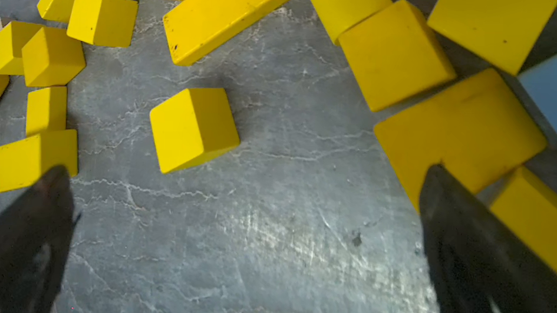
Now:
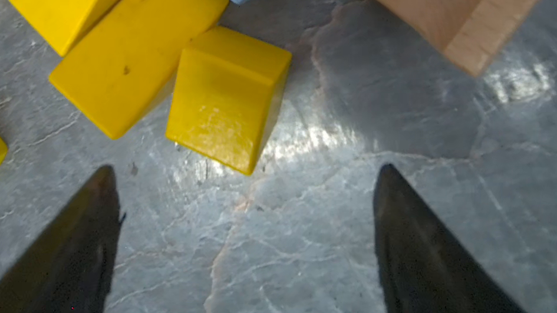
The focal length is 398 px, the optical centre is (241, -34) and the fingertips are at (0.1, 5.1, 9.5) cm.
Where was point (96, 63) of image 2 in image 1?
[415, 140]
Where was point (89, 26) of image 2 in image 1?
[411, 100]
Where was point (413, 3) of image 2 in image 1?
out of view
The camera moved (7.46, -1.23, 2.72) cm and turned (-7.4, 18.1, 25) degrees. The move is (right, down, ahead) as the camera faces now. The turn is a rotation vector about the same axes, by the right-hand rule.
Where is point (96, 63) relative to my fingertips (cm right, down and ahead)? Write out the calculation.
Same point in image 1: (415, 140)
Lens distortion: small
Without the rotation = (415, 140) rotated by (7.4, -18.1, -25) degrees = (318, 17)
Parallax in x = 318 - 96 = 222 px
Pixels from centre = 318 - 241 = 77 px
Depth = (focal length · move right - pixels from centre · move ahead) / parallax = (398 · 7.46 - 77 · 2.72) / 222 = (2969.08 - 209.44) / 222 = 2759.64 / 222 = 12.4 cm
Right of the camera = (x - centre x) · depth / focal length = (96 - 241) · 12.4 / 398 = -4.5 cm
Down from the camera = (y - centre y) · depth / focal length = (63 - (-34)) · 12.4 / 398 = 3.0 cm
From the fingertips = (right, down, depth) - fingertips = (-4.5, 3.0, 12.4) - (0.1, 5.1, 9.5) = (-4.6, -2.1, 2.9) cm
Would closing now pinch that exact spot? no
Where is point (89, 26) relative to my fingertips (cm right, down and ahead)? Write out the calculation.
Same point in image 1: (411, 100)
Lens distortion: small
Without the rotation = (411, 100) rotated by (7.4, -18.1, -25) degrees = (302, -12)
Parallax in x = 302 - 89 = 213 px
Pixels from centre = 302 - 241 = 61 px
Depth = (focal length · move right - pixels from centre · move ahead) / parallax = (398 · 7.46 - 61 · 2.72) / 213 = (2969.08 - 165.92) / 213 = 2803.16 / 213 = 13.2 cm
Right of the camera = (x - centre x) · depth / focal length = (89 - 241) · 13.2 / 398 = -5.0 cm
Down from the camera = (y - centre y) · depth / focal length = (26 - (-34)) · 13.2 / 398 = 2.0 cm
From the fingertips = (right, down, depth) - fingertips = (-5.0, 2.0, 13.2) - (0.1, 5.1, 9.5) = (-5.1, -3.1, 3.7) cm
Would closing now pinch that exact spot? no
